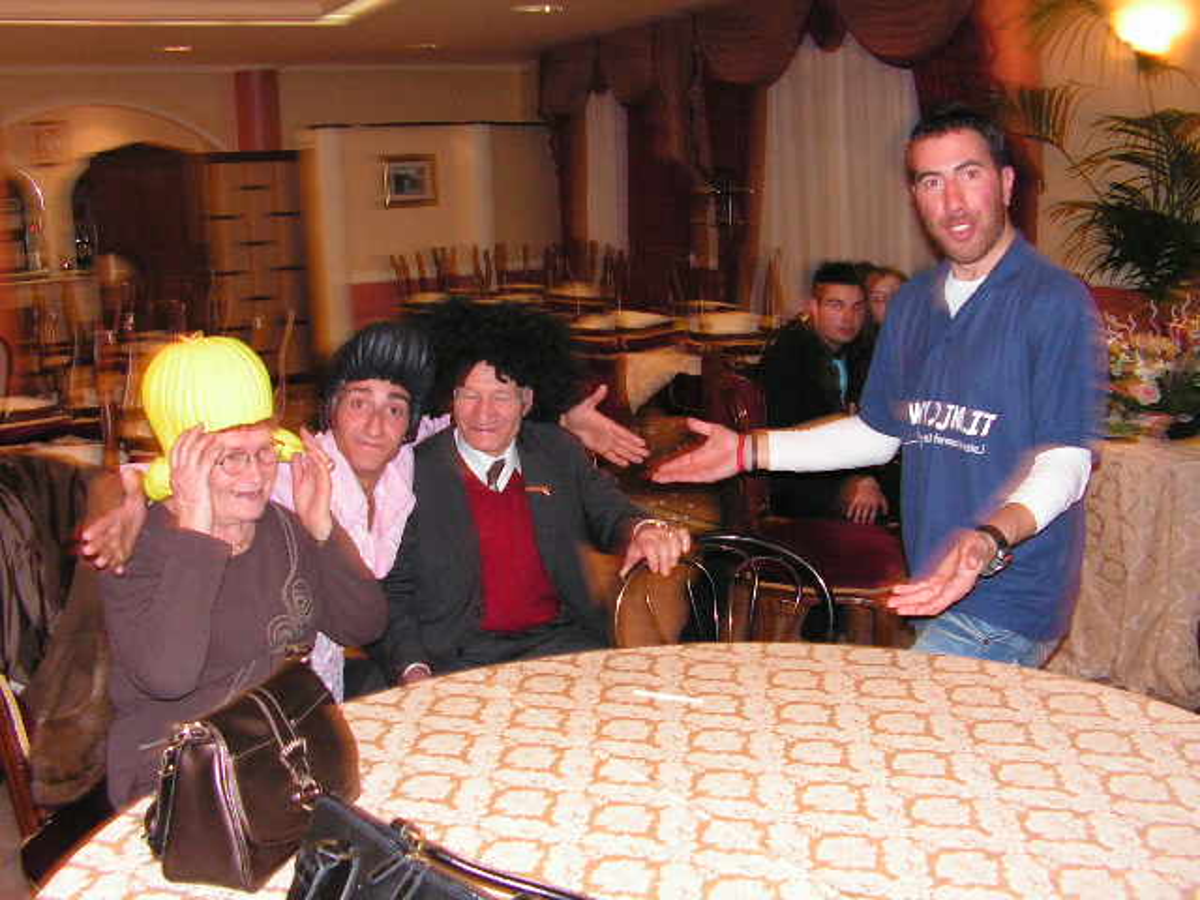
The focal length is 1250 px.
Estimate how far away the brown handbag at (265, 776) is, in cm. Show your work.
Edges: (151, 849), (351, 730)
Real size ~ 28.3 cm
Apparent size = sqrt((351 - 151)**2 + (849 - 730)**2) = 233 px
Depth = focal length * real size / apparent size = 1250 * 28.3 / 233 = 151.8 cm
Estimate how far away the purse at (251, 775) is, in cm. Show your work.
Edges: (149, 847), (350, 728)
Real size ~ 28.3 cm
Apparent size = sqrt((350 - 149)**2 + (847 - 728)**2) = 234 px
Depth = focal length * real size / apparent size = 1250 * 28.3 / 234 = 151.2 cm
